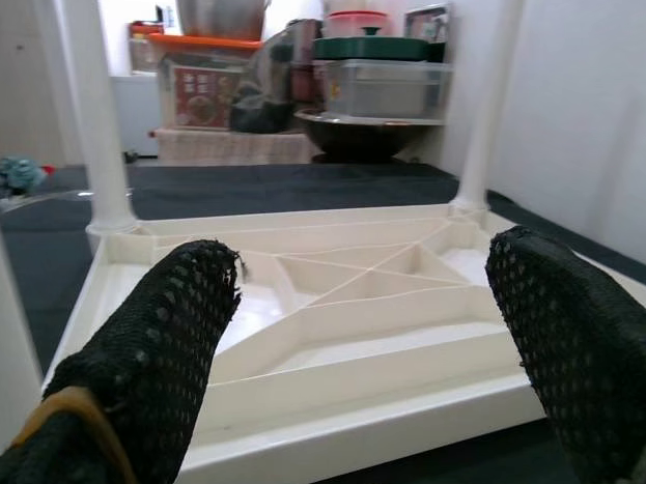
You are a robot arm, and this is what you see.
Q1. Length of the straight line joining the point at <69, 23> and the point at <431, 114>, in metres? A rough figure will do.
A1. They're about 0.82 metres apart.

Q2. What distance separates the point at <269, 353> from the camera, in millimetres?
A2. Estimated at 293 millimetres.

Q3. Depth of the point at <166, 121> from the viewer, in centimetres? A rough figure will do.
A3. Somewhere near 129 centimetres.

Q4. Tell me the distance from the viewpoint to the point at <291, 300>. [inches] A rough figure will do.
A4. Somewhere near 14 inches.

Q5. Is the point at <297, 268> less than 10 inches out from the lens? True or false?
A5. false

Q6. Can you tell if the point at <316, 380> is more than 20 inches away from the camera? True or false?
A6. false

